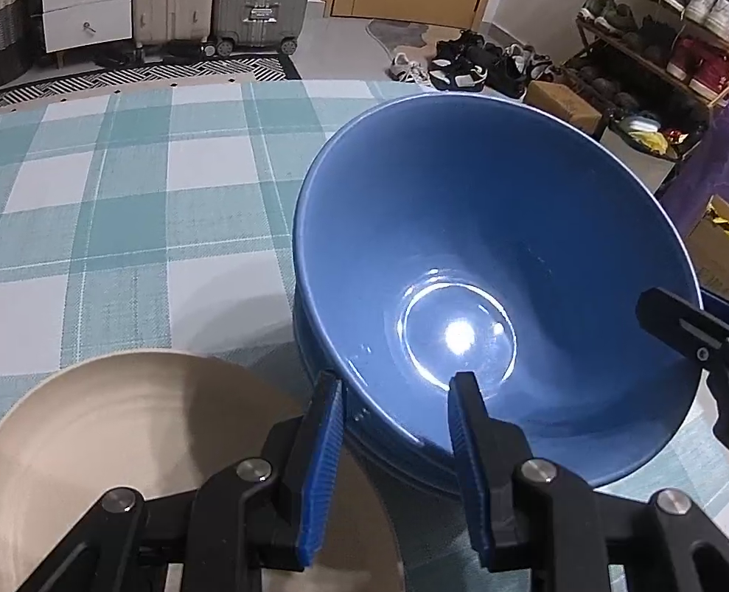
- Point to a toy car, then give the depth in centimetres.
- I can't answer that: there isn't a toy car in the photo.
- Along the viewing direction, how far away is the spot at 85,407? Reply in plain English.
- 23.7 centimetres or so.
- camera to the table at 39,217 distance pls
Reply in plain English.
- The table at 39,217 sits about 34.7 centimetres away.
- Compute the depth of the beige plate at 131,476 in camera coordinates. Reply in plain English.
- The depth is 23.1 centimetres.
